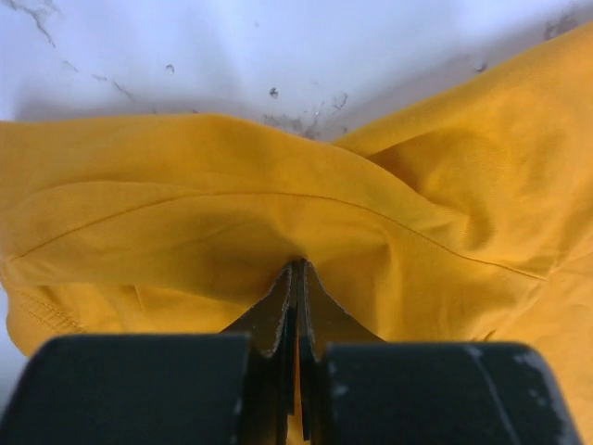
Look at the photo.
How far does the camera sit from point (240,32)?
=> Looks like 0.130 metres.
Camera distance of point (577,99)?
=> Roughly 0.133 metres.
How much distance separates the camera from point (165,73)?
=> I'd say 0.133 metres.
Camera-to-point (477,218) range?
=> 0.144 metres from the camera.
Compare the depth of point (227,232) and point (549,356). Which is farther?
=> Farther: point (549,356)
Between point (240,32) and point (151,245), how far is it?
=> Looks like 0.085 metres.
So how far away from us is point (151,245) in this picture?
=> Maybe 0.138 metres.
